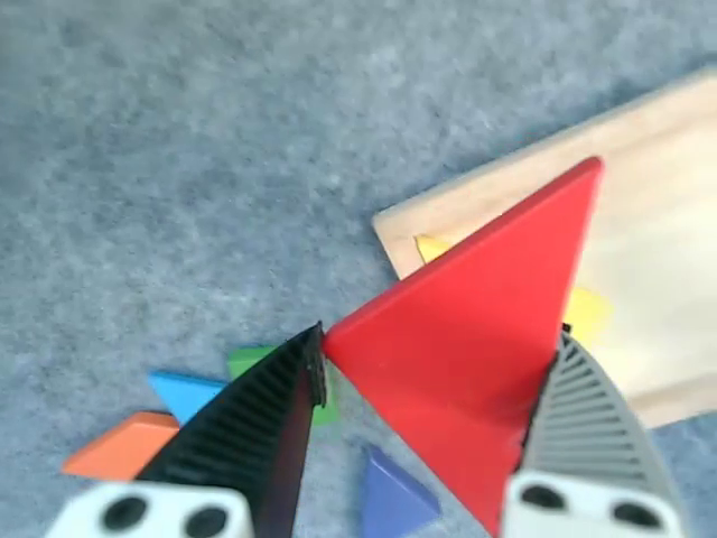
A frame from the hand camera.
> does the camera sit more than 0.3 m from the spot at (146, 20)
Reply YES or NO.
NO
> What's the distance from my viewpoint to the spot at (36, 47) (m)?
Roughly 0.149 m.
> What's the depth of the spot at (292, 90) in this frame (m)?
The spot at (292, 90) sits about 0.150 m away.
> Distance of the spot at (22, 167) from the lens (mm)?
It's roughly 165 mm from the lens.
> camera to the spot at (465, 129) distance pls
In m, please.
It's roughly 0.152 m from the lens.
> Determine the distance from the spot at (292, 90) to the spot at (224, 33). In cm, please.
Straight line: 2.4 cm.
